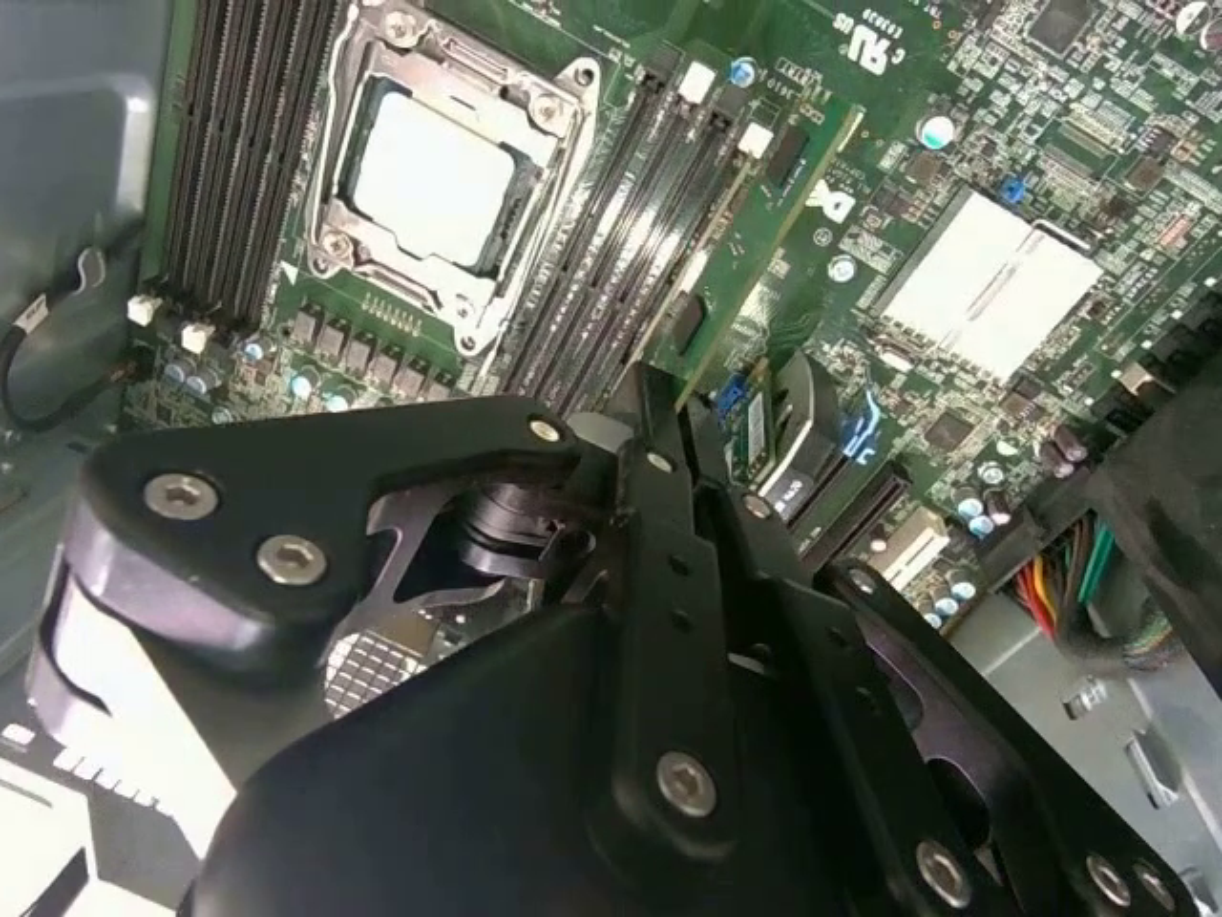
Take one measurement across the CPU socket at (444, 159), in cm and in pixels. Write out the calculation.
True size ≈ 8.2 cm
Edges: (403, 299), (479, 43)
Apparent size = sqrt((479 - 403)^2 + (299 - 43)^2) = 267 px
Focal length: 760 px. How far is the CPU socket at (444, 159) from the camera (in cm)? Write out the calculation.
Distance = focal length * true size / apparent size = 760 * 8.2 / 267 = 23.3 cm
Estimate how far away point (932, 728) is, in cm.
10.3
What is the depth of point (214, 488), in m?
0.076
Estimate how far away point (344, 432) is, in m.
0.093
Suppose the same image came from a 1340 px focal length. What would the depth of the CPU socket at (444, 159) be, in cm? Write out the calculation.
Distance = focal length * true size / apparent size = 1340 * 8.2 / 267 = 41.2 cm
